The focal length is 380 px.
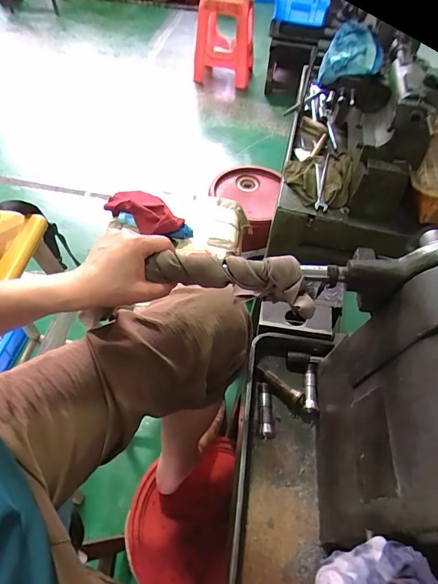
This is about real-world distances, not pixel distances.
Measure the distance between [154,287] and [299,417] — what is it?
0.29 meters

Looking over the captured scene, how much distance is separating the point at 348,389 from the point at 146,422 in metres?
0.88

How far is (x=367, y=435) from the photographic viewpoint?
0.39 metres

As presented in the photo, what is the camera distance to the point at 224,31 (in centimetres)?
217.1

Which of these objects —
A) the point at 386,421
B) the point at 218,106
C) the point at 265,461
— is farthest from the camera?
the point at 218,106

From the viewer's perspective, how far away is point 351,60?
716 mm

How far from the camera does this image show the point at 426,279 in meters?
0.35

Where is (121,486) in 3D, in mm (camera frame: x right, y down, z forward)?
(-271, 544, 1058)

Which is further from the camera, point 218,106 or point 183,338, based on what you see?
point 218,106

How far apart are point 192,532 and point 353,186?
0.74 meters

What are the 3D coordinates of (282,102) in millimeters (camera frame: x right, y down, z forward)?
(379, -1121, 2248)

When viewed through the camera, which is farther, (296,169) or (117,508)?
(117,508)

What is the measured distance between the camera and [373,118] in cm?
73.5

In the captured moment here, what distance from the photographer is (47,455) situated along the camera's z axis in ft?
1.22

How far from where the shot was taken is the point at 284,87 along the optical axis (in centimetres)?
210.0

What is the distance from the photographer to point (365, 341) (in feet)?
1.40

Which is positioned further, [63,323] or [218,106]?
[218,106]

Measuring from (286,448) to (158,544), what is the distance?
37.9 centimetres

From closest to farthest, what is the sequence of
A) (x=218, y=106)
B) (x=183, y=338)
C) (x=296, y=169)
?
(x=183, y=338), (x=296, y=169), (x=218, y=106)

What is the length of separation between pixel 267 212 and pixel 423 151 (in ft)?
1.95

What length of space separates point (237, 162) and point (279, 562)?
215.1 centimetres

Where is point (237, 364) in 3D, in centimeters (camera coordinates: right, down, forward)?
(2.6, 9.9, 52.1)

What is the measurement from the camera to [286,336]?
0.58 metres
